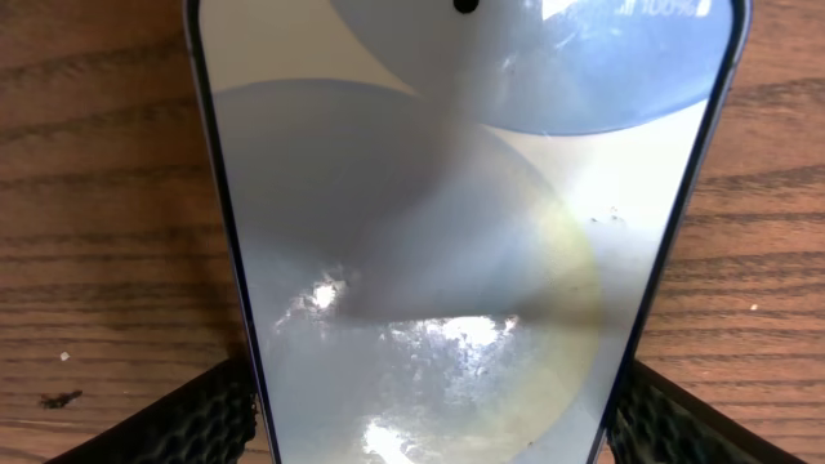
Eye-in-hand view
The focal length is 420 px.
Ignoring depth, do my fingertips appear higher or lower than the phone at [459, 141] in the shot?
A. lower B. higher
A
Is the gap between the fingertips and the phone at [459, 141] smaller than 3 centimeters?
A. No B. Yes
A
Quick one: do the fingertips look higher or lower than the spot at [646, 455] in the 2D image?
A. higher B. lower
A
